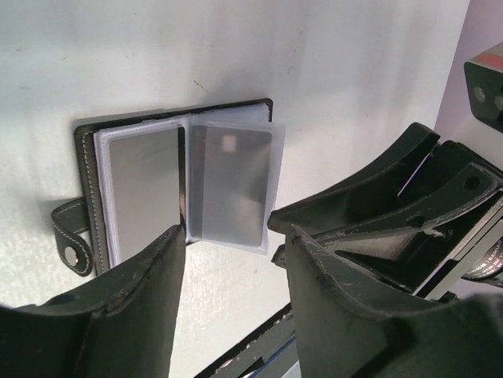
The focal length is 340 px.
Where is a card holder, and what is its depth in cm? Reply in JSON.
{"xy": [180, 166], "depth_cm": 23.2}
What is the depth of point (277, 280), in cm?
39.7
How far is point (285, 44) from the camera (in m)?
0.28
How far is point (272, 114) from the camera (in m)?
0.29
